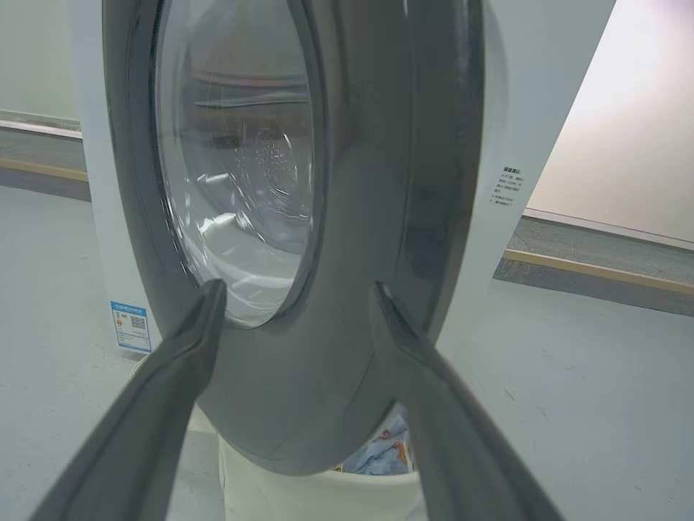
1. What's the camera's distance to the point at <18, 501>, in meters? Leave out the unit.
0.416
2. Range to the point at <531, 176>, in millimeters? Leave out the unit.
453
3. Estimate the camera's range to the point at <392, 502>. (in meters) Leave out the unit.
0.382
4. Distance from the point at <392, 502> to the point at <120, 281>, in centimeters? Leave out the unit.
50.6
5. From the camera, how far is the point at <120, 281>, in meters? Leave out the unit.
0.552
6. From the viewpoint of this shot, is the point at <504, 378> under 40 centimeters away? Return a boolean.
false
